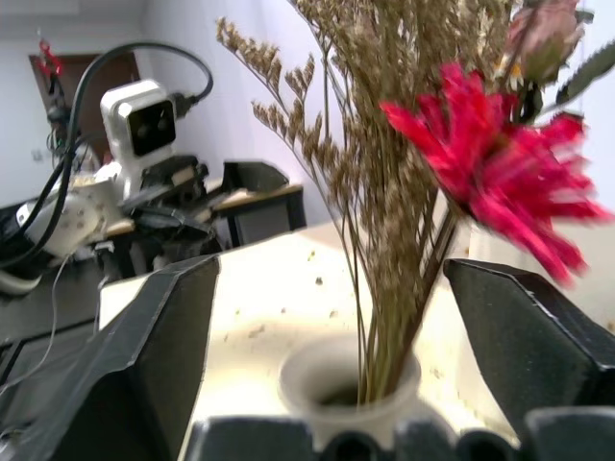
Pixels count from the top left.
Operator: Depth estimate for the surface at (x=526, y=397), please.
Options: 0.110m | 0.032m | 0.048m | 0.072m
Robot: 0.072m
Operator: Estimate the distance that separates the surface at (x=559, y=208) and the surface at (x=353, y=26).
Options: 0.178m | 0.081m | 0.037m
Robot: 0.081m
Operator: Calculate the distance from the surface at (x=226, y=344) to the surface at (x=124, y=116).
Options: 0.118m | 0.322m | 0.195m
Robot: 0.322m
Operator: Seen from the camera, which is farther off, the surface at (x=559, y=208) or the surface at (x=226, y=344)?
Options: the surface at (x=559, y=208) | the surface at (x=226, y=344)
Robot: the surface at (x=226, y=344)
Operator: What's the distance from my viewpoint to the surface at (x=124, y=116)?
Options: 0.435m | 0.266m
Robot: 0.266m
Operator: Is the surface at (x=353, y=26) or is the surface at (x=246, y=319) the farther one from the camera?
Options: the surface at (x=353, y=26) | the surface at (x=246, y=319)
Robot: the surface at (x=246, y=319)
